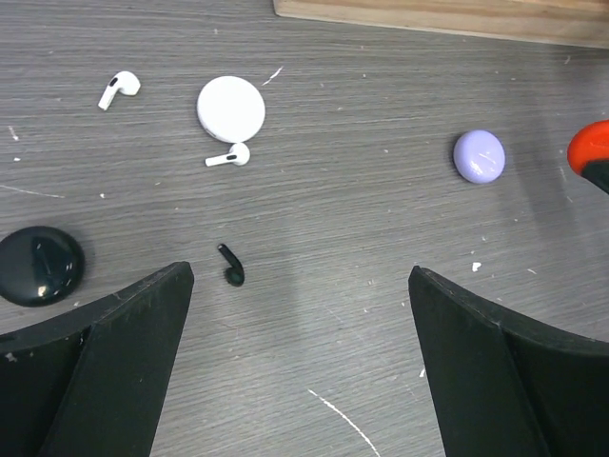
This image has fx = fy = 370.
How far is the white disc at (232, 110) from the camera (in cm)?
25.7
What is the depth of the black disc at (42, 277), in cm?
21.8
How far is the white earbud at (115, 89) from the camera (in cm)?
25.3
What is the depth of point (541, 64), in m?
0.397
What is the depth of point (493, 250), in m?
0.341
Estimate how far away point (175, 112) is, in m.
0.274
